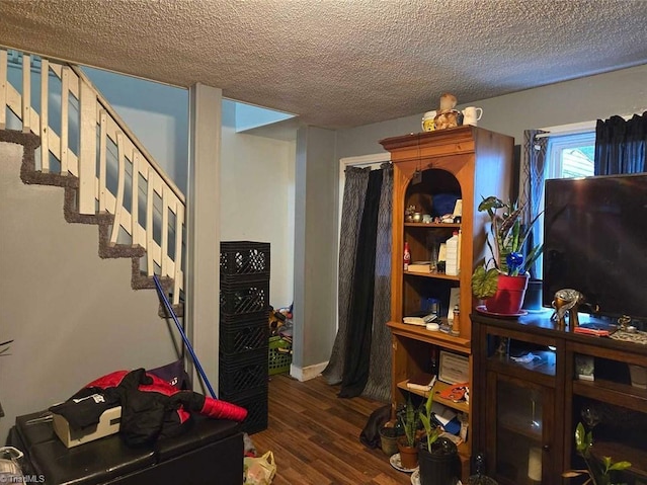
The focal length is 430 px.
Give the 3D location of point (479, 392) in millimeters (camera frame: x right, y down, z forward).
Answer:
(844, 811, 2329)

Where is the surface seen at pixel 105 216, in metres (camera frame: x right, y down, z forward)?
(-1.29, -0.16, 2.55)

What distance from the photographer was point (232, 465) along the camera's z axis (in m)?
2.16

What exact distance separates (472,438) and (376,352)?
1.29 m

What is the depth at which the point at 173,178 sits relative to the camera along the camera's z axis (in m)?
3.70

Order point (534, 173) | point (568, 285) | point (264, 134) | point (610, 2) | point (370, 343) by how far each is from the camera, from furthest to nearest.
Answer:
point (264, 134)
point (370, 343)
point (534, 173)
point (568, 285)
point (610, 2)

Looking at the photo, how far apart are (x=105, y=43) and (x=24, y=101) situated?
0.57 metres

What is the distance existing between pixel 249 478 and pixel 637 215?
2.32 meters

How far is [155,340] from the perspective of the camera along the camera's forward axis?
2.73 metres

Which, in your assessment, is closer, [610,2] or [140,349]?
[610,2]

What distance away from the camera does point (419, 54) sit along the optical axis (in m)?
2.19

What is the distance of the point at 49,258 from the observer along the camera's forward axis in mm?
2348

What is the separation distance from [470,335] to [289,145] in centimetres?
303

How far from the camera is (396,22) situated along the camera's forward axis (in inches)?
73.0

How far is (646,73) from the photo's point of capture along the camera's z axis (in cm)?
224

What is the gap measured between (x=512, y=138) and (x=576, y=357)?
4.47 ft

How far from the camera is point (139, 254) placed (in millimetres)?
2657

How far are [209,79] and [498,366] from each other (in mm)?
2339

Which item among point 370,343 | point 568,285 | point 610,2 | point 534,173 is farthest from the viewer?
point 370,343

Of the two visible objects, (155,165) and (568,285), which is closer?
(568,285)

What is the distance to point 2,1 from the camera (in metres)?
1.77

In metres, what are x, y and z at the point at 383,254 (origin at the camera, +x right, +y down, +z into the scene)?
(0.49, 0.10, 3.52)

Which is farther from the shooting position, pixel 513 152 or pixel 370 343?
pixel 370 343
